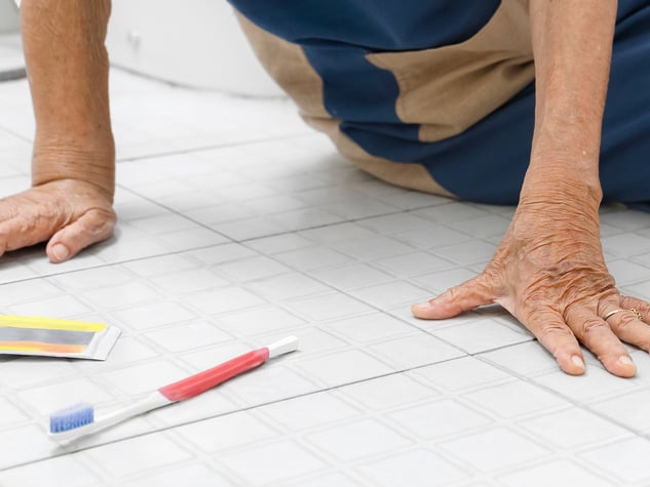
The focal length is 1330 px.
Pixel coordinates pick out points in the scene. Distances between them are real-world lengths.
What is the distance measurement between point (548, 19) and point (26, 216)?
543 mm

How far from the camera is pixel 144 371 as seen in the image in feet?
3.39

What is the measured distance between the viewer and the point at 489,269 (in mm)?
1151

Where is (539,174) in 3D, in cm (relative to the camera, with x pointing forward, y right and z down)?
(113, 18, -6)

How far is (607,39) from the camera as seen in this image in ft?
3.77

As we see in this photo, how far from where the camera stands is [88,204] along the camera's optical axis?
54.0 inches

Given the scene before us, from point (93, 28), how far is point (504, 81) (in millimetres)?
448

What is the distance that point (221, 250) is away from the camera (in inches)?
53.1

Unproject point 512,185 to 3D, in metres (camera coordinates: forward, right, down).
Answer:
(1.49, 0.21, -0.07)

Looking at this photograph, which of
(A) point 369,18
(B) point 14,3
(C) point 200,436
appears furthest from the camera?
(B) point 14,3

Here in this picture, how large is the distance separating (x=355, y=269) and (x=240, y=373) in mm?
290

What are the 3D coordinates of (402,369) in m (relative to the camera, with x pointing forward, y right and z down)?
(1.03, 0.06, 0.10)

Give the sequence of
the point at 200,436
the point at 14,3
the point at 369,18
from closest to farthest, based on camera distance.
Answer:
1. the point at 200,436
2. the point at 369,18
3. the point at 14,3

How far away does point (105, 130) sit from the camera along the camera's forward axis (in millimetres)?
1429

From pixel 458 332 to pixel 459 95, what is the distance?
1.49ft

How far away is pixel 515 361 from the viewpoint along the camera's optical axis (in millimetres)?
1047

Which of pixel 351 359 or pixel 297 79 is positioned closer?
pixel 351 359

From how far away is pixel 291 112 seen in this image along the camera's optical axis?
2.07 meters

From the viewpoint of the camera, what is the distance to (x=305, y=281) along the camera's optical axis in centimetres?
125

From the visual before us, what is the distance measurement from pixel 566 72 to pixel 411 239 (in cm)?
32

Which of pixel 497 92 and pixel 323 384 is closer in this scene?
pixel 323 384

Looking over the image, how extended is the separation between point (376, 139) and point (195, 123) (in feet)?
1.55
